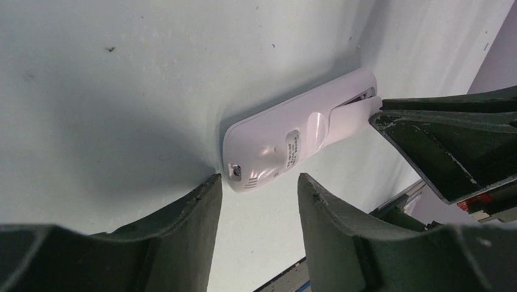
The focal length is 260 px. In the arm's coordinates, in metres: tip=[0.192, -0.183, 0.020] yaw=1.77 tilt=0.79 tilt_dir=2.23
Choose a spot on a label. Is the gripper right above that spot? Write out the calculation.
Label: at (293, 142)
Going straight down, the gripper lands at: (257, 179)
Error right in the image ≈ 0.022 m
Error up in the image ≈ 0.018 m
Image right, in the arm's axes = (cos(yaw), sin(yaw)) = (cos(1.77), sin(1.77)) = (-0.198, 0.980)
Image up, in the arm's axes = (-sin(yaw), cos(yaw)) = (-0.980, -0.198)
Move = error right · image right + error up · image up = 0.022 · (-0.198, 0.980) + 0.018 · (-0.980, -0.198) = (-0.022, 0.018) m
Goal = tip + move = (0.192, -0.183) + (-0.022, 0.018) = (0.170, -0.165) m
Distance to move = √((-0.022)² + 0.018²) = 0.028 m
Lined up (within 0.02 m)? 0.028 ≥ 0.02, so no
